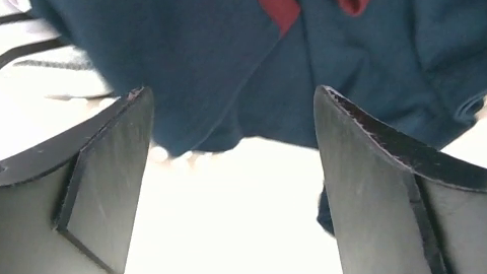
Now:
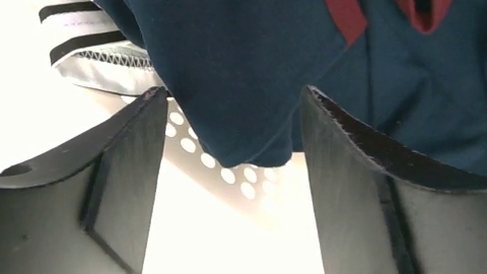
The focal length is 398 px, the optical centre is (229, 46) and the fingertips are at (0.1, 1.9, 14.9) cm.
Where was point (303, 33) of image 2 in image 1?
[237, 25]
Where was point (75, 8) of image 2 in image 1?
[12, 19]
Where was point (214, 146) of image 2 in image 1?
[161, 137]
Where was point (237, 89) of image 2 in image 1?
[176, 83]
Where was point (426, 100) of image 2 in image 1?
[365, 78]
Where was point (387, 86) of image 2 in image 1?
[327, 68]
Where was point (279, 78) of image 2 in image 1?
[217, 69]
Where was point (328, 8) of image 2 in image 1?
[259, 0]
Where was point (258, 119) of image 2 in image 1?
[199, 108]
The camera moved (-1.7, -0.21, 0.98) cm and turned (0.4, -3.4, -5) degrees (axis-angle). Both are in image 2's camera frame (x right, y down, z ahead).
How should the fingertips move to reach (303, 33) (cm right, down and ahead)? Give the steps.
Match in image 1: (237, 25)
Lens distortion: small
Corrected for the turn = (237, 25) rotated by (-0.4, 3.4, 5) degrees = (262, 30)
Disparity in x = 262 - 303 = -41 px
Pixels from centre = 262 - 229 = 33 px
Depth = (focal length * move right - pixels from centre * move ahead) / disparity = (398 * (-1.7) - 33 * 0.98) / (-41) = (-676.6 - 32.34) / (-41) = -708.94 / (-41) = 17.3 cm
Right of the camera = (x - centre x) * depth / focal length = (303 - 229) * 17.3 / 398 = 3.2 cm
Down from the camera = (y - centre y) * depth / focal length = (33 - 46) * 17.3 / 398 = -0.6 cm
From the fingertips = (right, down, depth) - fingertips = (3.2, -0.6, 17.3) - (0.1, 1.9, 14.9) = (3.1, -2.5, 2.4) cm
Between the fingers? no
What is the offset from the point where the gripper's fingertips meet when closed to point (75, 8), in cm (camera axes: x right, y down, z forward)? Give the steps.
Match in image 1: (12, 19)
Lens distortion: small
Corrected for the turn = (12, 19) rotated by (-0.4, 3.4, 5) degrees = (45, 5)
Disparity in x = 45 - 75 = -30 px
Pixels from centre = 45 - 229 = -184 px
Depth = (focal length * move right - pixels from centre * move ahead) / disparity = (398 * (-1.7) - (-184) * 0.98) / (-30) = (-676.6 - (-180.32)) / (-30) = -496.28 / (-30) = 16.5 cm
Right of the camera = (x - centre x) * depth / focal length = (75 - 229) * 16.5 / 398 = -6.4 cm
Down from the camera = (y - centre y) * depth / focal length = (8 - 46) * 16.5 / 398 = -1.6 cm
From the fingertips = (right, down, depth) - fingertips = (-6.4, -1.6, 16.5) - (0.1, 1.9, 14.9) = (-6.5, -3.5, 1.6) cm
Between the fingers? no
